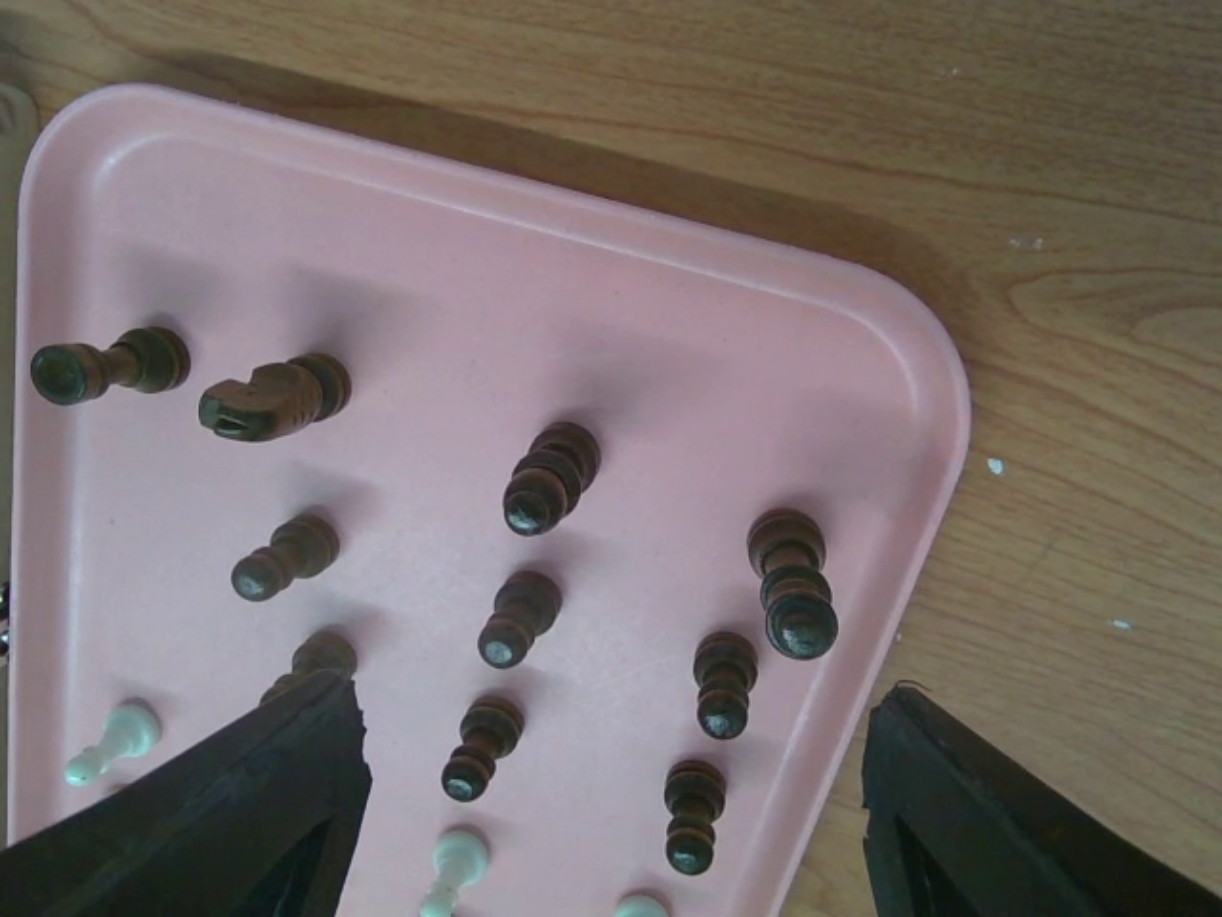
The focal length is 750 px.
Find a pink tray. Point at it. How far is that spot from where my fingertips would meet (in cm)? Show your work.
Where the fingertips would meet: pixel (619, 722), depth ≈ 9.5 cm
Pink tray: pixel (749, 377), depth ≈ 16.7 cm
Forward = object depth − fingertip depth = 16.7 − 9.5 = 7.2 cm
Right of the fingertips ≈ 3.0 cm
Down from the fingertips ≈ -5.2 cm
Distance = √(forward² + right² + down²) = √(7.2² + 3.0² + (-5.2)²) = 9.4 cm
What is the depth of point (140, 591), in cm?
20.9
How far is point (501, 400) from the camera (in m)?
0.178
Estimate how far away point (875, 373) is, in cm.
16.2
